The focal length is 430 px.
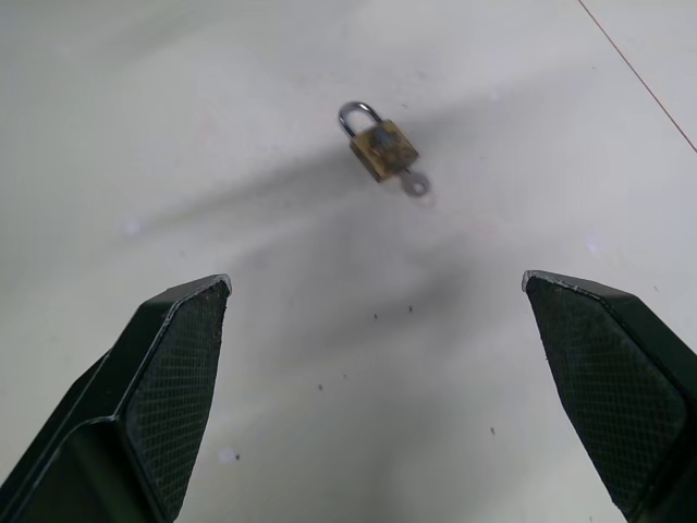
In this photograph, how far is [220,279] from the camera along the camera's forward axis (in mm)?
99

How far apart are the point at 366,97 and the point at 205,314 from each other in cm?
15.8

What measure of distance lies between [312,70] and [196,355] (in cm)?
17.3

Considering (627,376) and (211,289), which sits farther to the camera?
(211,289)

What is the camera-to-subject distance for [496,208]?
19.6 cm

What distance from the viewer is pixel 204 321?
86 millimetres

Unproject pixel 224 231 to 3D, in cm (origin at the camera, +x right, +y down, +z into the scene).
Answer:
(-4.9, -1.2, 17.9)

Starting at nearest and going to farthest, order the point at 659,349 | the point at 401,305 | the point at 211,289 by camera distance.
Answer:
the point at 659,349 < the point at 211,289 < the point at 401,305

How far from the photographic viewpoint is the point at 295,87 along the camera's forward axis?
0.207m

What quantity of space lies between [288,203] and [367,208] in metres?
0.035

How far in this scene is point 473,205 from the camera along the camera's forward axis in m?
0.195

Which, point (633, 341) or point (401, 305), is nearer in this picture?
point (633, 341)

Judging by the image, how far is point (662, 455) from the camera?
0.061 meters

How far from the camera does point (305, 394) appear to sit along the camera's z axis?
0.146 metres

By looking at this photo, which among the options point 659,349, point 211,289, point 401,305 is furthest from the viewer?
point 401,305

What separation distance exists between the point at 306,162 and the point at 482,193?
82 millimetres

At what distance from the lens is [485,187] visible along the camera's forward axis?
19.9 cm

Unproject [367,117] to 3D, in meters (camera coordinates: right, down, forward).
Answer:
(0.012, -0.069, 0.206)

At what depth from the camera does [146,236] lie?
174 mm

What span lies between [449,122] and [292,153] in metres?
0.079

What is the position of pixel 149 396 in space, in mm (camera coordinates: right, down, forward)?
(-28, 20, 63)

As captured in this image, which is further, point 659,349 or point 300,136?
point 300,136

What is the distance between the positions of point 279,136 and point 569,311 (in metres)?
0.151
